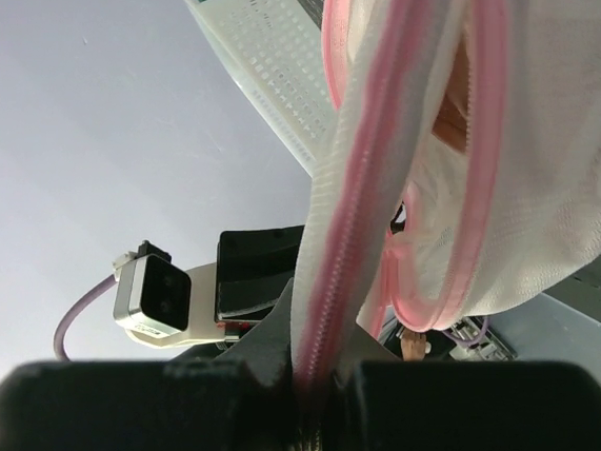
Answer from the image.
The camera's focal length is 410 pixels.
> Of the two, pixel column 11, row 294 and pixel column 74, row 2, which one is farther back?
Pixel column 11, row 294.
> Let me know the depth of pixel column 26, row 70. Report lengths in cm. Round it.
Roughly 76 centimeters.
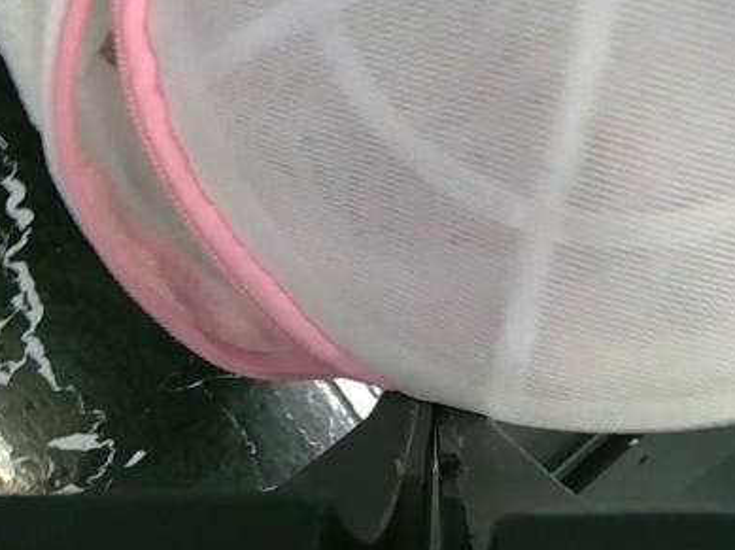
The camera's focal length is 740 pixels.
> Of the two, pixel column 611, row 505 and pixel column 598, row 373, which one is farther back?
Pixel column 611, row 505.
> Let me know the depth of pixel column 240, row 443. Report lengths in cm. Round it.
Roughly 23 centimeters.
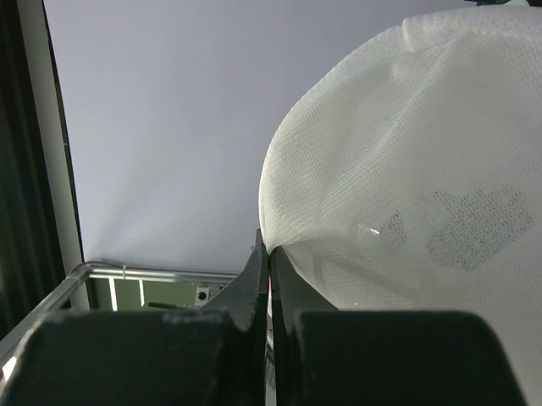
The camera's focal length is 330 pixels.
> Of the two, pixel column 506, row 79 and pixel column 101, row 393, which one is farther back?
Pixel column 506, row 79.
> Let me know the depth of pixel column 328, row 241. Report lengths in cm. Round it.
Roughly 15 centimeters.
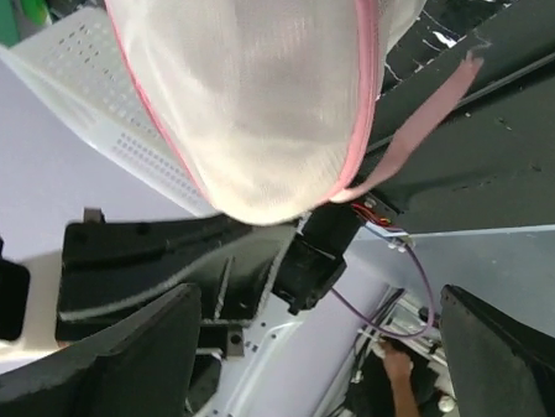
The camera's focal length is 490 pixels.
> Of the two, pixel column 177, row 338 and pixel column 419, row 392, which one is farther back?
Pixel column 419, row 392.
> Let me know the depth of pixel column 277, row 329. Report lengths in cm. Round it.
Roughly 56 centimeters.
